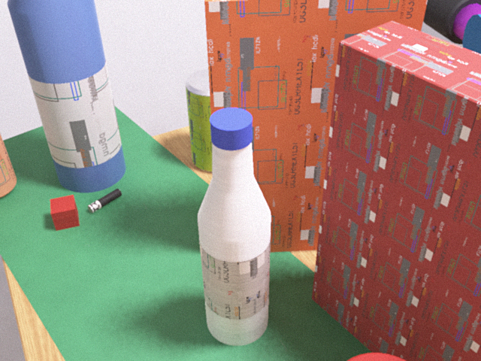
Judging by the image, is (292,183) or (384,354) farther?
(292,183)

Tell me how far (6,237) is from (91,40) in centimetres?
24.6

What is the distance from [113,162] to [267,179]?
0.239m

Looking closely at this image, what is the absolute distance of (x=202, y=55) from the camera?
1116 mm

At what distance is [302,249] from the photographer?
592mm

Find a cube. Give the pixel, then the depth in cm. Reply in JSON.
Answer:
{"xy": [64, 212], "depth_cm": 61.3}

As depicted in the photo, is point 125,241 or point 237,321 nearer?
point 237,321

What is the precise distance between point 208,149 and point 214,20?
0.271 meters

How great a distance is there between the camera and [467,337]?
386 millimetres

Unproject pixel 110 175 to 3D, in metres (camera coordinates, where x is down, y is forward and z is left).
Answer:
(-0.006, 0.679, 0.164)

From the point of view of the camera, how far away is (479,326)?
1.220ft

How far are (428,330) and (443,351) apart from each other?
1.9 centimetres

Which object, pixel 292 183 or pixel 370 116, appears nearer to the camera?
pixel 370 116

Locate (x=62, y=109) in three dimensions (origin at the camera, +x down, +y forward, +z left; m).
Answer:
(-0.080, 0.601, 0.199)

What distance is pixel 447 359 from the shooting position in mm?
413

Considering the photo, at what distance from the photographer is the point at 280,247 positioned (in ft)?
1.929

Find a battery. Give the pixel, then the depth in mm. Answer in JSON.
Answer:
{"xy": [104, 201], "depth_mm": 652}

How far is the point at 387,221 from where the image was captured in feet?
1.323

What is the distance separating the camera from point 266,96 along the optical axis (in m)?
0.468
